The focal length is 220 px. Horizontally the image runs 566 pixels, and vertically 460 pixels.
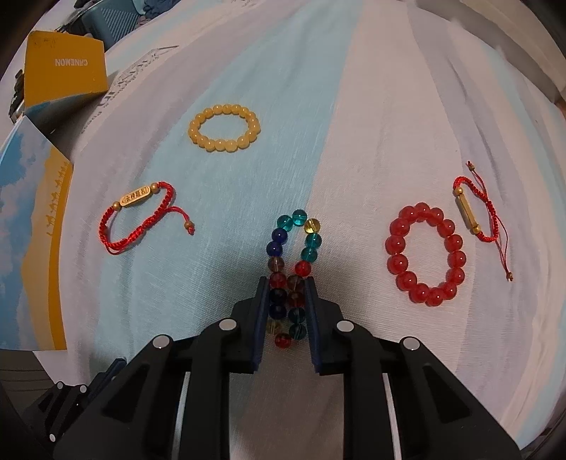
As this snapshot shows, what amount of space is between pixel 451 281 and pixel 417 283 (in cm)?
3.2

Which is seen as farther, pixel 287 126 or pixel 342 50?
pixel 342 50

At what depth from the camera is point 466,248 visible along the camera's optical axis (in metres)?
0.14

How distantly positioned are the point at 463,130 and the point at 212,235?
30.9cm

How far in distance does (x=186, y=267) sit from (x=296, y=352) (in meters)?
0.09

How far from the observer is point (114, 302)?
124 mm

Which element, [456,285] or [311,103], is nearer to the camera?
[456,285]

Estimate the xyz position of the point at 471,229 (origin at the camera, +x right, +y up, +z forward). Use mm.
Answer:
(159, 1, 141)

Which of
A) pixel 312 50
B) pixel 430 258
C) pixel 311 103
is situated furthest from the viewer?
pixel 312 50

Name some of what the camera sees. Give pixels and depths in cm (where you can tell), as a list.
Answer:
- bed (354, 124): 17.9 cm
- bead bracelet (292, 262)

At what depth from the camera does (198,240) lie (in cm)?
14.0

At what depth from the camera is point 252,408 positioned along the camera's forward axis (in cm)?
10.6

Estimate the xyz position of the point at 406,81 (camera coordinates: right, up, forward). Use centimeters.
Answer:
(16.4, 20.7, 21.8)

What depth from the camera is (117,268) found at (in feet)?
0.43

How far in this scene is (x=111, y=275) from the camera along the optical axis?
130mm

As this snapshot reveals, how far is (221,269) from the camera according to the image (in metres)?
0.14

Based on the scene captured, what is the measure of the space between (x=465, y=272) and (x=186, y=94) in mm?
332

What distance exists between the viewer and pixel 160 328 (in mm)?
121
